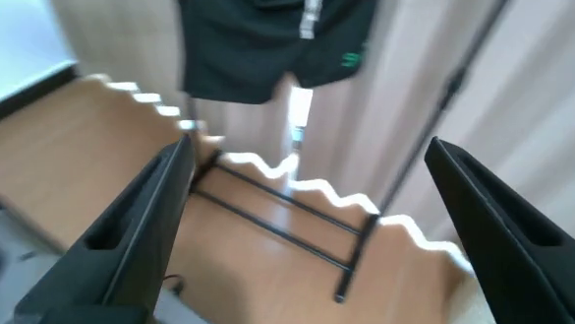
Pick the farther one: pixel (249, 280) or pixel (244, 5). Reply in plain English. Pixel (249, 280), by depth.
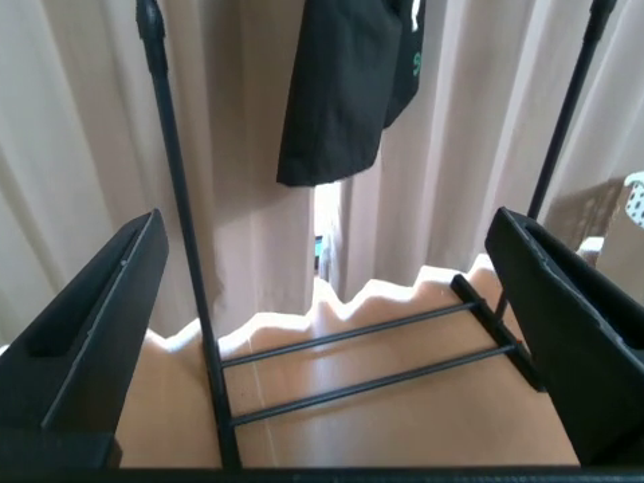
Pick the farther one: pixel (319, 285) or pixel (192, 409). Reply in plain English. Pixel (319, 285), by depth.
